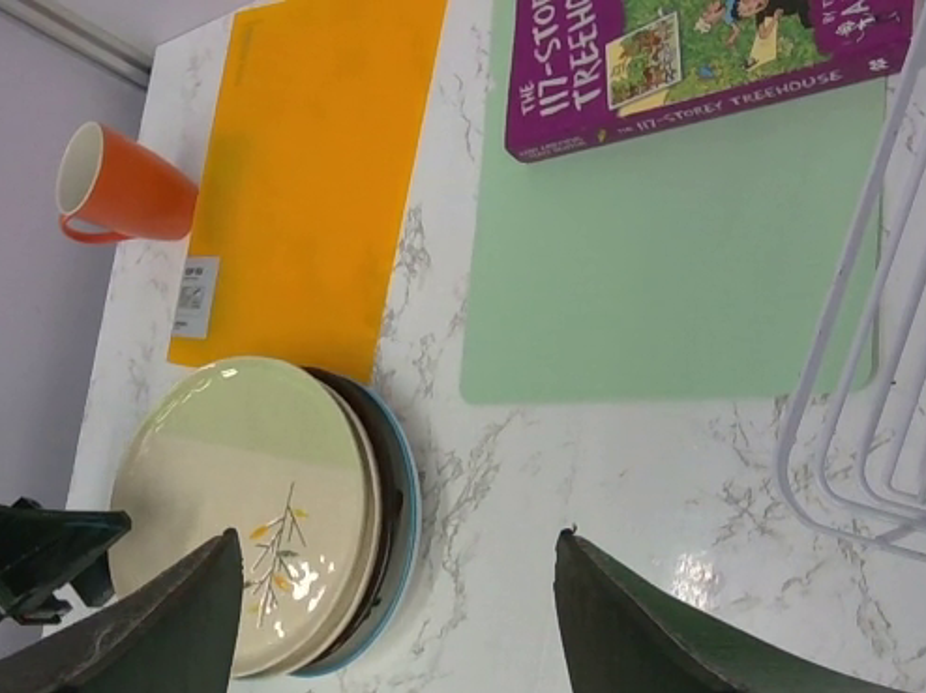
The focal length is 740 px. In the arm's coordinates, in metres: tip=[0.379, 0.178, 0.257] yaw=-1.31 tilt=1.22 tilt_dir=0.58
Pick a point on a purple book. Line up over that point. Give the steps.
Purple book: pixel (604, 70)
Going straight down, the gripper lands at: (748, 590)
Error right in the picture ≈ -0.032 m
Error up in the picture ≈ 0.270 m
Picture right, in the arm's axes = (cos(yaw), sin(yaw)) = (cos(-1.31), sin(-1.31)) = (0.258, -0.966)
Picture up, in the arm's axes = (-sin(yaw), cos(yaw)) = (0.966, 0.258)
Move = error right × picture right + error up × picture up = -0.032 × (0.258, -0.966) + 0.270 × (0.966, 0.258) = (0.253, 0.101) m
New position = tip + move = (0.379, 0.178) + (0.253, 0.101) = (0.632, 0.279) m
Length of the move = √(0.253² + 0.101²) = 0.272 m
Already lined up (within 0.02 m)? 0.272 ≥ 0.02, so no
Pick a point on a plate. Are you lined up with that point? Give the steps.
Plate: pixel (250, 448)
Going straight down, the gripper lands at: (748, 590)
Error right in the picture ≈ -0.290 m
Error up in the picture ≈ 0.102 m
Picture right, in the arm's axes = (cos(yaw), sin(yaw)) = (cos(-1.31), sin(-1.31)) = (0.258, -0.966)
Picture up, in the arm's axes = (-sin(yaw), cos(yaw)) = (0.966, 0.258)
Move = error right × picture right + error up × picture up = -0.290 × (0.258, -0.966) + 0.102 × (0.966, 0.258) = (0.024, 0.306) m
New position = tip + move = (0.379, 0.178) + (0.024, 0.306) = (0.403, 0.484) m
Length of the move = √(0.024² + 0.306²) = 0.307 m
Lined up (within 0.02 m)? 0.307 ≥ 0.02, so no
